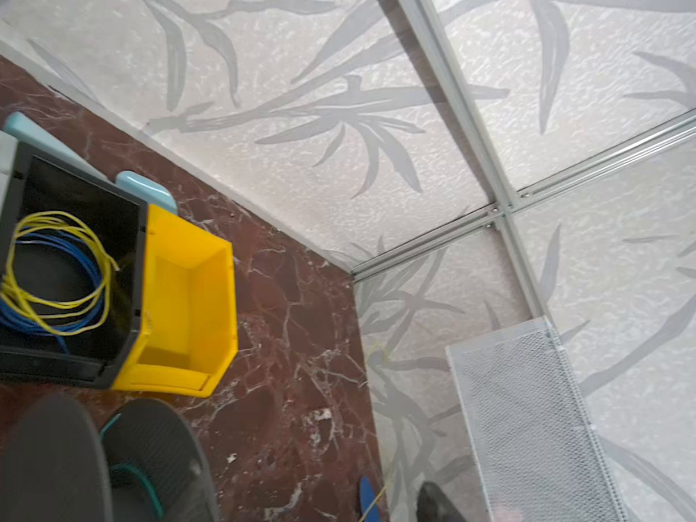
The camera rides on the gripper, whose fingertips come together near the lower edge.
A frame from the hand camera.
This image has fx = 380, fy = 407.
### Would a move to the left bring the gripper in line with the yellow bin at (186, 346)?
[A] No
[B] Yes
B

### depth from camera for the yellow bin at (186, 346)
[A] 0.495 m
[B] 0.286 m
A

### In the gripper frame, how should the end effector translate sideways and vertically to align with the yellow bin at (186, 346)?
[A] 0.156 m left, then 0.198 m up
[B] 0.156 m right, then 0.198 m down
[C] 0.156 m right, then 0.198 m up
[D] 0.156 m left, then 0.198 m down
D

